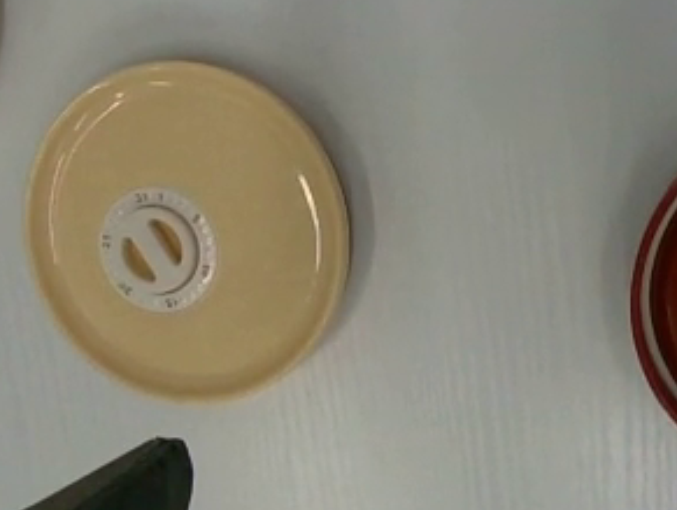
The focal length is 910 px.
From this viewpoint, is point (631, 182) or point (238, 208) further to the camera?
point (238, 208)

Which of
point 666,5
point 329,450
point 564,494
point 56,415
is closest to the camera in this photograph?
point 666,5

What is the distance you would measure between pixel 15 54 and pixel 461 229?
0.17 m

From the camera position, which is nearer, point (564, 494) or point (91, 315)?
point (564, 494)

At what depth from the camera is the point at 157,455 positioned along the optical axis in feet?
0.46

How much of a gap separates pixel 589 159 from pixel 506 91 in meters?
0.03

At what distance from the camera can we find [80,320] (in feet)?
1.10

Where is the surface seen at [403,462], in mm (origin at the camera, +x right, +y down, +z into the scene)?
(23, 73, 317)

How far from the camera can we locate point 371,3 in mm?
300

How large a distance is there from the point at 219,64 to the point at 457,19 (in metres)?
0.08

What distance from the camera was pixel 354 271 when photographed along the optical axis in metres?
0.31

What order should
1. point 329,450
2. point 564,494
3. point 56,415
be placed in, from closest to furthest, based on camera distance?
1. point 564,494
2. point 329,450
3. point 56,415

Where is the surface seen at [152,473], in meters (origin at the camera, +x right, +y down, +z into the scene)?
(-0.027, 0.032, 0.135)

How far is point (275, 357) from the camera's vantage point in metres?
0.32

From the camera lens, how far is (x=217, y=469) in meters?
0.34

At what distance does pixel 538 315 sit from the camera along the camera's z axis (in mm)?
297

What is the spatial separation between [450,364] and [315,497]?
72 millimetres

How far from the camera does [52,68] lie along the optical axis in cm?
33.4

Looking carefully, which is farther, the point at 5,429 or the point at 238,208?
the point at 5,429

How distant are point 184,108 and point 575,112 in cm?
12.7

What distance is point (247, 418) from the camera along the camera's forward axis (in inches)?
13.07

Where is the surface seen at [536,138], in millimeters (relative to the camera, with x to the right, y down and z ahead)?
(63, -37, 290)

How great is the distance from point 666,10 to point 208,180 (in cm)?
15.6
